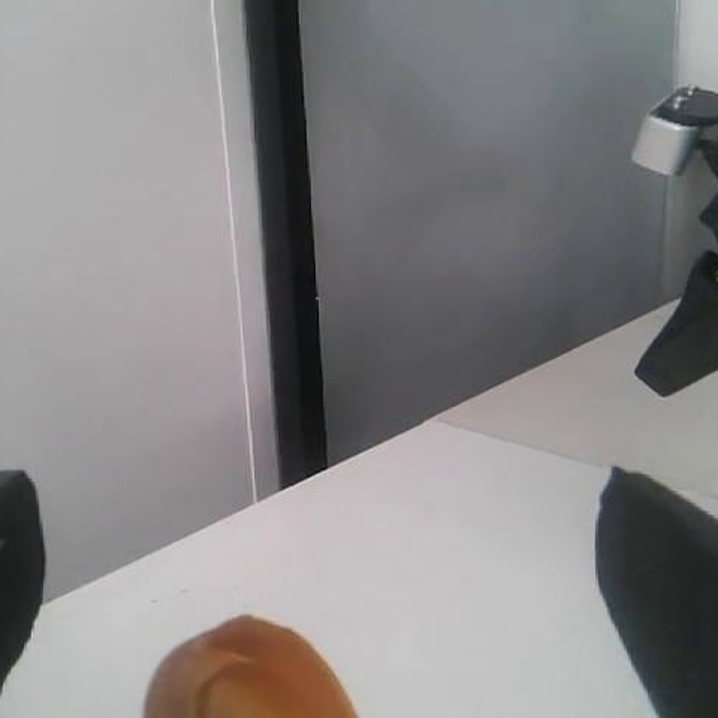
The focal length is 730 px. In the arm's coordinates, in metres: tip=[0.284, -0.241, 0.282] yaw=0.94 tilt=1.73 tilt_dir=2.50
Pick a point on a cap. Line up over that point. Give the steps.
Cap: at (249, 678)
Where the gripper would land: below the image
Error right in the image ≈ -0.013 m
Error up in the image ≈ -0.008 m (measured parallel to the ground, though from here the point appears above the landing spot)
Image right, in the arm's axes = (cos(yaw), sin(yaw)) = (cos(0.94), sin(0.94)) = (0.590, 0.808)
Image up, in the arm's axes = (-sin(yaw), cos(yaw)) = (-0.808, 0.590)
Move = error right * image right + error up * image up = -0.013 * (0.590, 0.808) + (-0.008) * (-0.808, 0.590) = (-0.001, -0.015) m
Goal = tip + move = (0.284, -0.241) + (-0.001, -0.015) = (0.283, -0.256) m
Length of the move = sqrt((-0.001)^2 + (-0.015)^2) = 0.015 m
Lined up before moving (within 0.02 m)? 0.015 < 0.02, so yes
